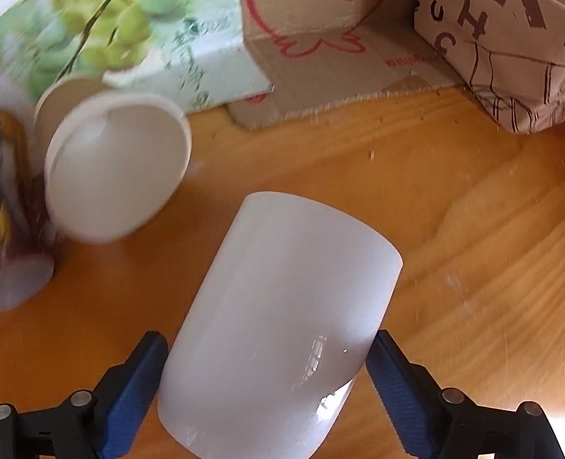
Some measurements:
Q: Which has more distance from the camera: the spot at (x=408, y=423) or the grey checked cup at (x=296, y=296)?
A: grey checked cup not visible
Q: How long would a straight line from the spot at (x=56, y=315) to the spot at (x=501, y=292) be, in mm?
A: approx. 234 millimeters
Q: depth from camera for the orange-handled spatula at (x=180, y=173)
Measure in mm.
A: orange-handled spatula not found
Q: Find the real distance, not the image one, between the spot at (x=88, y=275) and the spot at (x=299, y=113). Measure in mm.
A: approx. 140 millimeters
